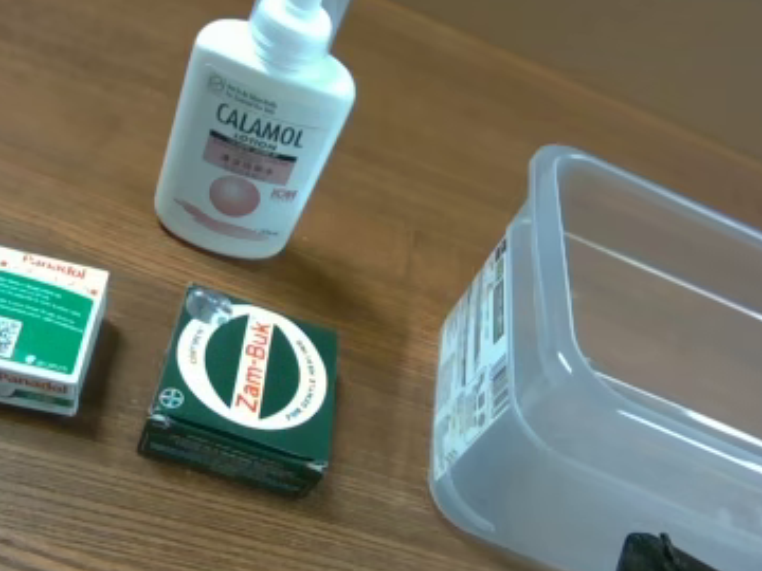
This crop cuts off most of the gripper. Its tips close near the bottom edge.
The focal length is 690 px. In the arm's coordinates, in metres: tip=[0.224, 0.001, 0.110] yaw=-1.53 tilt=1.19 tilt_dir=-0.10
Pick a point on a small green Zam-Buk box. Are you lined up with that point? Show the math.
Small green Zam-Buk box: pixel (240, 409)
Spot straight below the gripper: below the picture
Error right in the picture ≈ 0.018 m
Error up in the picture ≈ 0.092 m
Picture right, in the arm's axes = (cos(yaw), sin(yaw)) = (cos(-1.53), sin(-1.53)) = (0.041, -0.999)
Picture up, in the arm's axes = (-sin(yaw), cos(yaw)) = (0.999, 0.041)
Move = error right × picture right + error up × picture up = 0.018 × (0.041, -0.999) + 0.092 × (0.999, 0.041) = (0.093, -0.014) m
Target = tip + move = (0.224, 0.001) + (0.093, -0.014) = (0.317, -0.013) m
Distance to move = √(0.093² + (-0.014)²) = 0.094 m
Lined up (within 0.02 m)? 0.094 ≥ 0.02, so no
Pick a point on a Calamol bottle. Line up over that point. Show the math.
Calamol bottle: pixel (269, 91)
Spot straight below the gripper: below the picture
Error right in the picture ≈ 0.007 m
Error up in the picture ≈ 0.186 m
Picture right, in the arm's axes = (cos(yaw), sin(yaw)) = (cos(-1.53), sin(-1.53)) = (0.041, -0.999)
Picture up, in the arm's axes = (-sin(yaw), cos(yaw)) = (0.999, 0.041)
Move = error right × picture right + error up × picture up = 0.007 × (0.041, -0.999) + 0.186 × (0.999, 0.041) = (0.186, 0.001) m
Target = tip + move = (0.224, 0.001) + (0.186, 0.001) = (0.410, 0.002) m
Distance to move = √(0.186² + 0.001²) = 0.186 m
Lined up before the move (within 0.02 m)? 0.186 ≥ 0.02, so no
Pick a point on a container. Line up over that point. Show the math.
Container: pixel (701, 394)
Spot straight below the gripper: below the picture
Error right in the picture ≈ 0.253 m
Error up in the picture ≈ 0.157 m
Picture right, in the arm's axes = (cos(yaw), sin(yaw)) = (cos(-1.53), sin(-1.53)) = (0.041, -0.999)
Picture up, in the arm's axes = (-sin(yaw), cos(yaw)) = (0.999, 0.041)
Move = error right × picture right + error up × picture up = 0.253 × (0.041, -0.999) + 0.157 × (0.999, 0.041) = (0.167, -0.246) m
Target = tip + move = (0.224, 0.001) + (0.167, -0.246) = (0.391, -0.245) m
Distance to move = √(0.167² + (-0.246)²) = 0.297 m
Lined up before the move (within 0.02 m)? 0.297 ≥ 0.02, so no
